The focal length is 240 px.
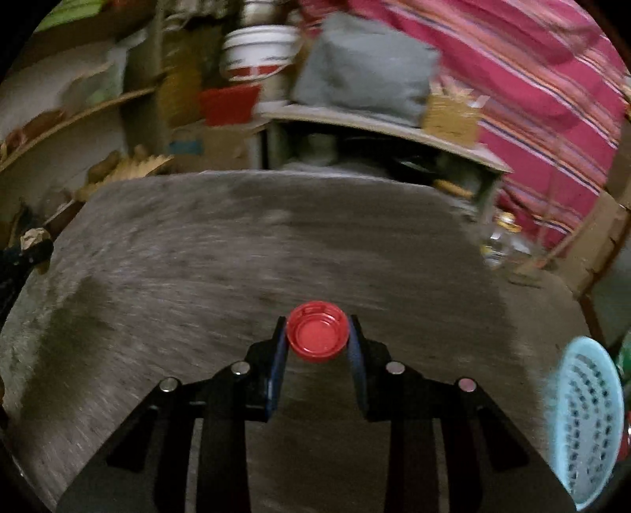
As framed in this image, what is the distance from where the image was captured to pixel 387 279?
0.791 feet

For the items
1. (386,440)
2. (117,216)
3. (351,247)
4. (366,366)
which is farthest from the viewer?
(117,216)

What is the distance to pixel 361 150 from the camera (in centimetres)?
82.4

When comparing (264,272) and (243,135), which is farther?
(243,135)

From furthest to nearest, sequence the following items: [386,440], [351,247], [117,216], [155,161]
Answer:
1. [155,161]
2. [117,216]
3. [351,247]
4. [386,440]

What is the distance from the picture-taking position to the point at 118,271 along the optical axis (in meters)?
0.224

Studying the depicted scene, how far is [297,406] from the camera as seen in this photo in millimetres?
148

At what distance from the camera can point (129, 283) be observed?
21.3 cm

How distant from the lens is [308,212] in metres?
0.322

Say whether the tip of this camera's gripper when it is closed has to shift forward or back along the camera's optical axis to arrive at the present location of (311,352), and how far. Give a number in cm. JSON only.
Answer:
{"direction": "back", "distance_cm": 2.1}

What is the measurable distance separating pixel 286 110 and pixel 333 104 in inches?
6.86

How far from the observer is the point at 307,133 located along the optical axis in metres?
0.766

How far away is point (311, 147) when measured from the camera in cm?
78.6

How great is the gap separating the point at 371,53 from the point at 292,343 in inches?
31.35

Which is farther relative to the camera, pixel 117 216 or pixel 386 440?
pixel 117 216

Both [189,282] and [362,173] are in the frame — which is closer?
[189,282]

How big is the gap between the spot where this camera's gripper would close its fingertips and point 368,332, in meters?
0.083

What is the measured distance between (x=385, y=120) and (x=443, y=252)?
56.8 cm

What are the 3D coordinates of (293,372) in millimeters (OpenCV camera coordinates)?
(-17, 85, 168)

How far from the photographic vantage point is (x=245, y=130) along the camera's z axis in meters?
0.585

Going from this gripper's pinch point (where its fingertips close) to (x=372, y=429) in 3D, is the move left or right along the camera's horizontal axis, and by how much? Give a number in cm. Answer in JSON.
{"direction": "right", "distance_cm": 3.8}

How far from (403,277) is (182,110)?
3.065 feet

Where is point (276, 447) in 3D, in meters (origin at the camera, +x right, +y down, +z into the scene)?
(-0.027, 0.125, 0.124)

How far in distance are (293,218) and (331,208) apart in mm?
57

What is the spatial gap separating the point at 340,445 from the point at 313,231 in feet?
0.757

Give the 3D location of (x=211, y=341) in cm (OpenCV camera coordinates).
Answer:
(-8.7, 6.8, 18.0)

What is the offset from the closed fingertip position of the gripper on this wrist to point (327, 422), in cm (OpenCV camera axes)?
(0.6, 7.6, 1.1)
